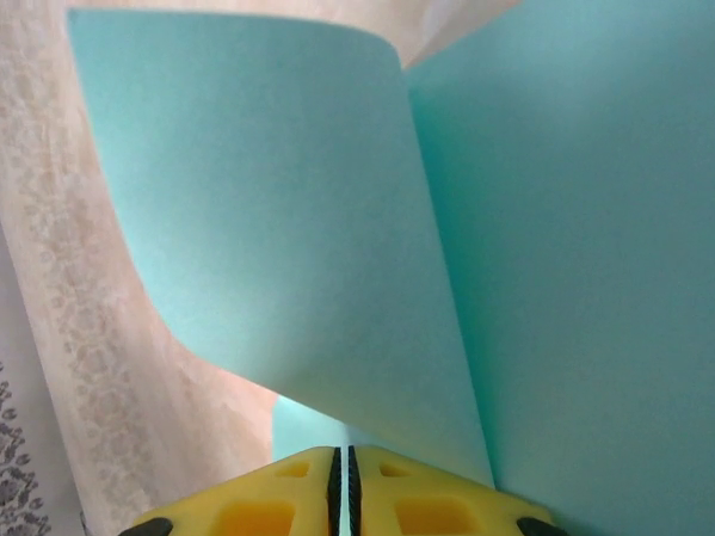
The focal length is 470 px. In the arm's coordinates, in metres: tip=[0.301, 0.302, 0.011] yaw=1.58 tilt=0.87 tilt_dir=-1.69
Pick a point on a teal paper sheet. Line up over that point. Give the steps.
Teal paper sheet: pixel (571, 122)
Where the gripper would land: (367, 456)
Gap right in the image ~ 0.031 m
Gap up in the image ~ 0.065 m
Image right, in the arm's axes = (cos(yaw), sin(yaw)) = (cos(1.58), sin(1.58)) = (-0.009, 1.000)
Image up, in the arm's axes = (-sin(yaw), cos(yaw)) = (-1.000, -0.009)
Move = gap right * image right + gap up * image up = 0.031 * (-0.009, 1.000) + 0.065 * (-1.000, -0.009) = (-0.065, 0.030) m
Target = tip + move = (0.301, 0.302) + (-0.065, 0.030) = (0.236, 0.332) m
Distance to move = sqrt((-0.065)**2 + 0.030**2) = 0.072 m
Lined up already (within 0.02 m)? 0.072 >= 0.02, so no
